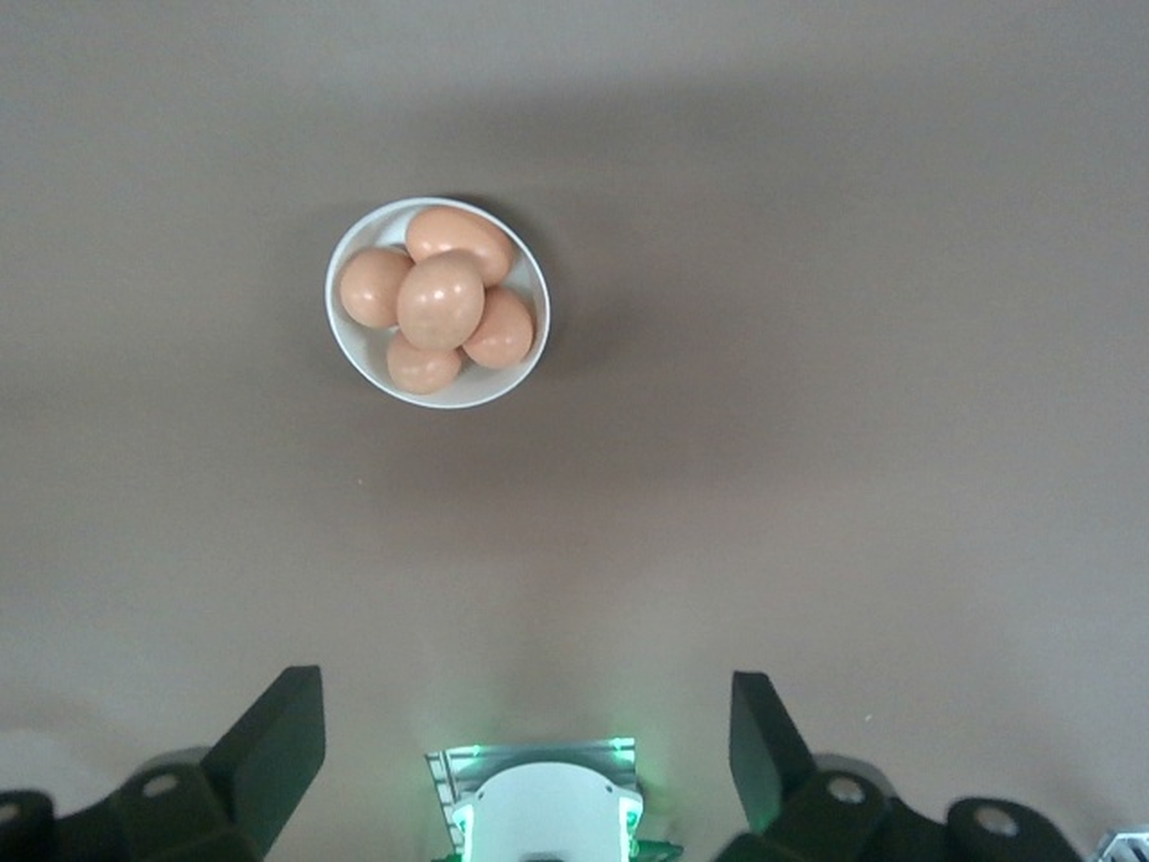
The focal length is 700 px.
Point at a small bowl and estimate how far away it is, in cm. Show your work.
Location: (480, 385)
Endpoints: (325, 303), (548, 303)
Apparent size = 548 - 325 = 223 px
Actual size ≈ 11.9 cm
Distance = focal length × actual size / apparent size = 700 × 11.9 / 223 = 37.4 cm
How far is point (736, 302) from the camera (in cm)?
42.1
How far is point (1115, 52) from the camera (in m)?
0.355
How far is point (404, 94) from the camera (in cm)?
35.6
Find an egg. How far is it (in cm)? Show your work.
Location: (440, 228)
Endpoints: (410, 224), (515, 261)
Apparent size = √((515 - 410)² + (261 - 224)²) = 111 px
Actual size ≈ 5.7 cm
Distance = focal length × actual size / apparent size = 700 × 5.7 / 111 = 35.9 cm
